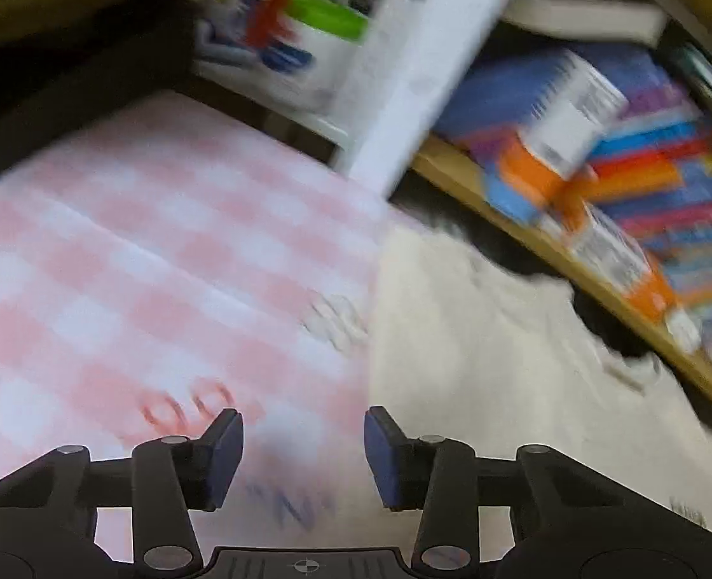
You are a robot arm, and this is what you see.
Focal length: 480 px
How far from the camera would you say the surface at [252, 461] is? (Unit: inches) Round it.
7 inches
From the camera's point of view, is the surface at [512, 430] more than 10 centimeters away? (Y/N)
Y
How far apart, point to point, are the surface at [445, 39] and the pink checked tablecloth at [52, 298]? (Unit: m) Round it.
0.29 meters
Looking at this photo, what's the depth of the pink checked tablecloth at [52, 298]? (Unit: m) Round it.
0.18 meters
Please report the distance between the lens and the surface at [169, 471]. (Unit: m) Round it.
0.08 meters
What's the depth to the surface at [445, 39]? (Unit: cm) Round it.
30 centimeters
